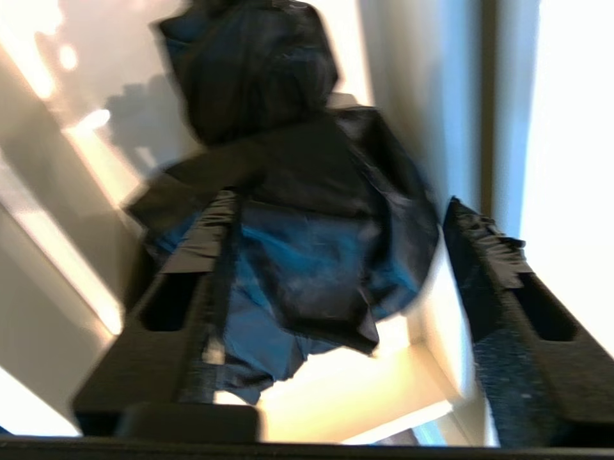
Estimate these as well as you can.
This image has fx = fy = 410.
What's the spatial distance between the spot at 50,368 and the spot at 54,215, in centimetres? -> approx. 6.6 cm
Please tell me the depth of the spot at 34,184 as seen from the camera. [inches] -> approx. 7.0 in
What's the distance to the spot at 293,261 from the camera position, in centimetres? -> approx. 15.8 cm
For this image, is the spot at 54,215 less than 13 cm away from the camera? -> no
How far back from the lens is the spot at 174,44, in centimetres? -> approx. 18.1 cm
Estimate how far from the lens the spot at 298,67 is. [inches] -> approx. 6.5 in
